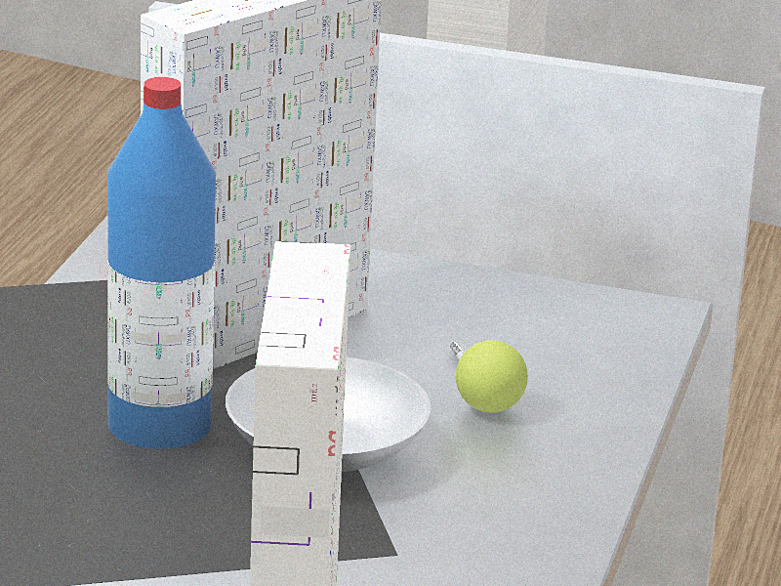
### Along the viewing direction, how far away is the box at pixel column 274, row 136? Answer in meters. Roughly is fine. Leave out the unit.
2.3

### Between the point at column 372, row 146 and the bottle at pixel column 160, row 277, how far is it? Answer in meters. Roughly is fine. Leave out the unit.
0.3

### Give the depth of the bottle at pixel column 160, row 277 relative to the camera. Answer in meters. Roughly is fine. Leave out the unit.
2.2

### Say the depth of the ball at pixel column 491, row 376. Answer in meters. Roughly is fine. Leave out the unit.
2.3

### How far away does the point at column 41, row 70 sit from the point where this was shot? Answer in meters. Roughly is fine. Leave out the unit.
5.2

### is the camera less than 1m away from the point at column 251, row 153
No.

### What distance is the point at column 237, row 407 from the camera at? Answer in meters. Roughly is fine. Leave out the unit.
2.3

